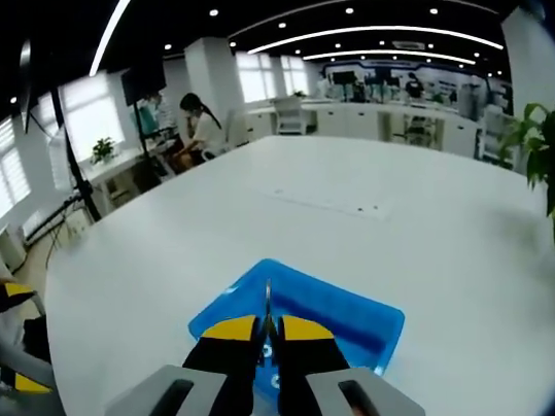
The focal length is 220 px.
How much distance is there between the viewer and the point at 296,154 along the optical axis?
75.4cm

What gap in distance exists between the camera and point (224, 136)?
219.3 centimetres

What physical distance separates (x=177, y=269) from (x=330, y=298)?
0.805 feet

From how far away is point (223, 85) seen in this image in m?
3.709

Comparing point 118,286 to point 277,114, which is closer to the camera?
point 118,286

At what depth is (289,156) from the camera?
29.41 inches

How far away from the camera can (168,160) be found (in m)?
2.047

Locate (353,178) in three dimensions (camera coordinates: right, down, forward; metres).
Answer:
(0.192, -0.074, 0.522)

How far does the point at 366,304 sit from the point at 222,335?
14.6 centimetres

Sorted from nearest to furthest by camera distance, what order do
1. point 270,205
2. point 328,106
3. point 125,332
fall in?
point 125,332, point 270,205, point 328,106

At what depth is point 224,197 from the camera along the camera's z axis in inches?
20.95

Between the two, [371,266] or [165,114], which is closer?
[371,266]

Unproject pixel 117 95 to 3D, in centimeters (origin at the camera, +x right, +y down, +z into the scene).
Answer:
(-311.7, -226.9, 302.1)

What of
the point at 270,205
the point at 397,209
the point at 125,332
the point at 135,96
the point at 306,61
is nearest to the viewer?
the point at 125,332

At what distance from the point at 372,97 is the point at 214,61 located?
3585 millimetres

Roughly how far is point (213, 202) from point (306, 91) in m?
6.302

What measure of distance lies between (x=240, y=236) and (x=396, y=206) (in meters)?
0.307

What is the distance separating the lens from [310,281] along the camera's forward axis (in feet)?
0.684

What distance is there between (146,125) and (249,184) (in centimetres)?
148.4

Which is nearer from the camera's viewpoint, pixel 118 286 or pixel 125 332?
pixel 125 332

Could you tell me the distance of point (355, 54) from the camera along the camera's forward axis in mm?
4564

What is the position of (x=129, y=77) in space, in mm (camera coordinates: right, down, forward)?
(-1279, -1159, 1326)

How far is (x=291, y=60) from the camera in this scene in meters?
5.261
